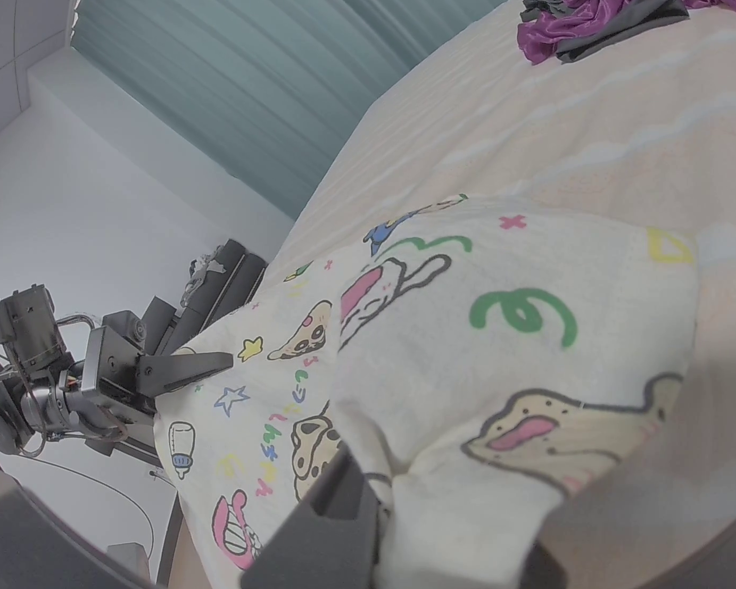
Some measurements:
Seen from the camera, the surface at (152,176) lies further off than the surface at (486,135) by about 132.5 cm.
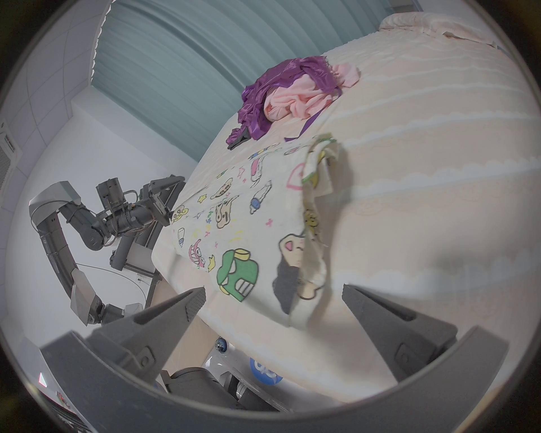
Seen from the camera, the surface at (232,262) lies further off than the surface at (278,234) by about 2.2 cm.
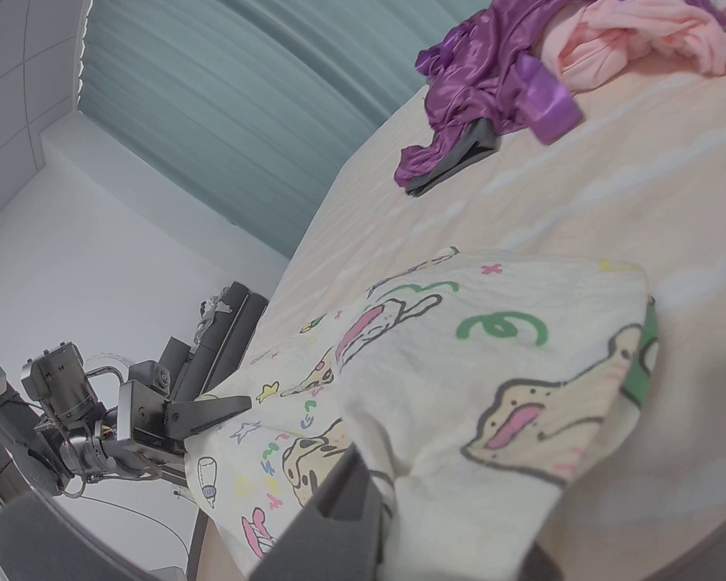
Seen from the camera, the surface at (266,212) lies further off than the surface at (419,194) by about 177.5 cm.
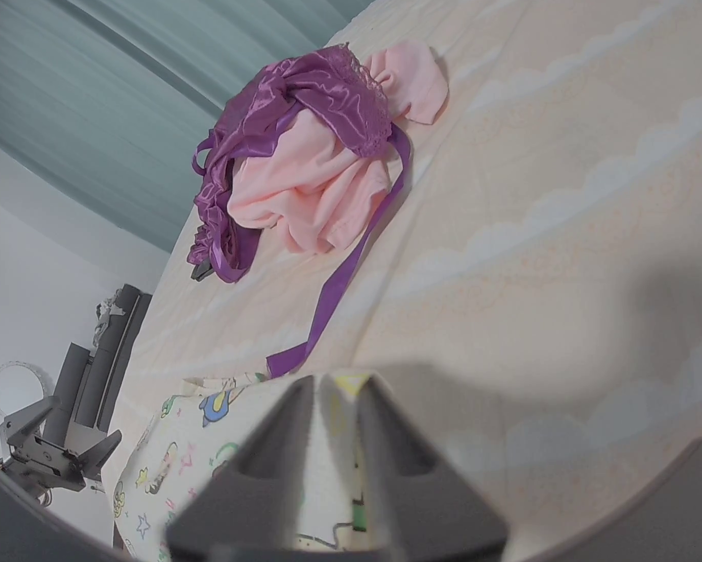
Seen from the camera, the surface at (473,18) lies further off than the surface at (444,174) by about 3.6 cm.
